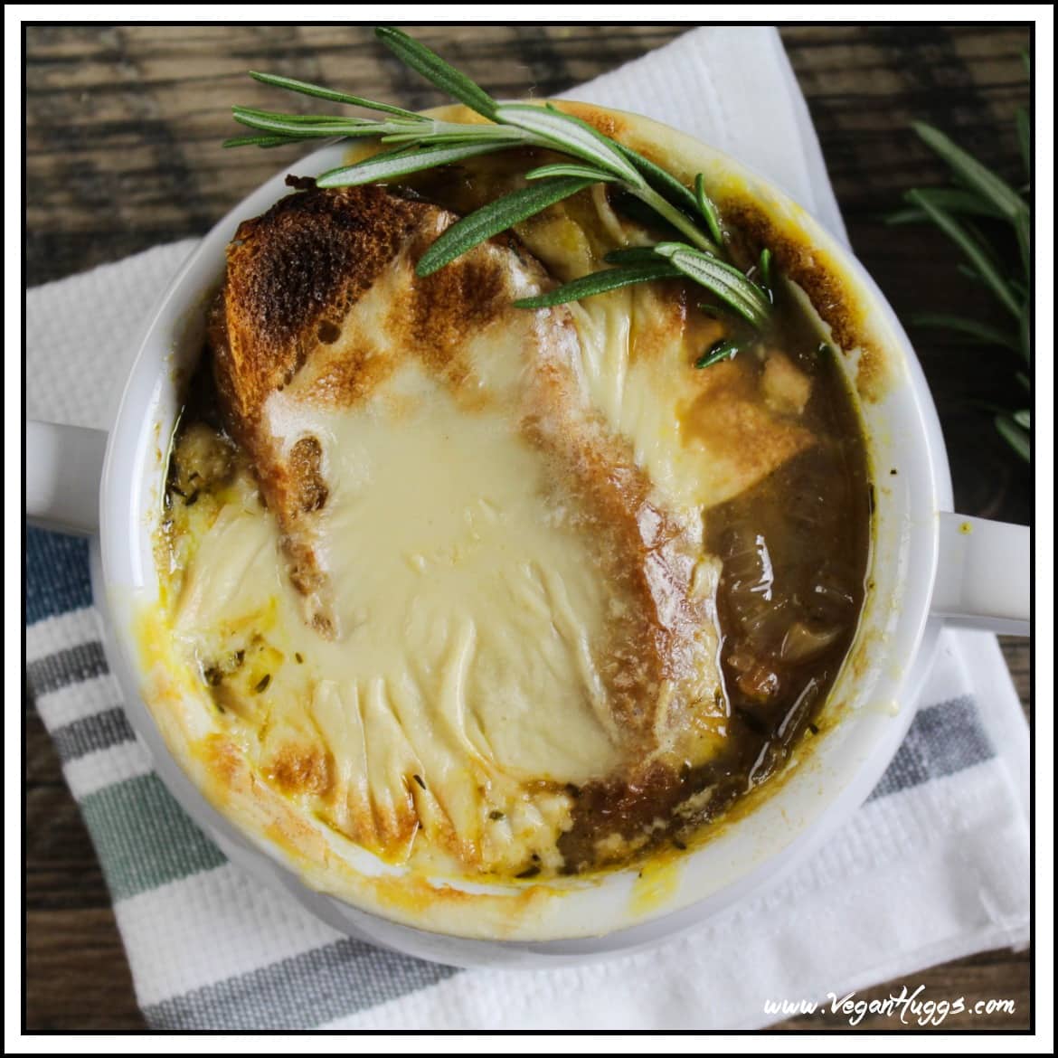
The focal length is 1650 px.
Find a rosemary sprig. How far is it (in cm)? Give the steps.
Location: (539, 192)
Edges: (255, 77), (771, 280)
Apparent size = sqrt((771 - 255)**2 + (280 - 77)**2) = 554 px
Physical size ~ 7.9 cm
Distance from the camera = focal length * physical size / apparent size = 1650 * 7.9 / 554 = 23.5 cm
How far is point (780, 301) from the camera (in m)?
0.24
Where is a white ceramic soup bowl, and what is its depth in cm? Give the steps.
Location: (775, 816)
Edges: (34, 520), (1026, 630)
Apparent size = sqrt((1026 - 34)**2 + (630 - 520)**2) = 998 px
Physical size ~ 14.5 cm
Distance from the camera = focal length * physical size / apparent size = 1650 * 14.5 / 998 = 24.0 cm
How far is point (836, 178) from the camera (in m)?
0.30
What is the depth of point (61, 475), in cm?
25.0
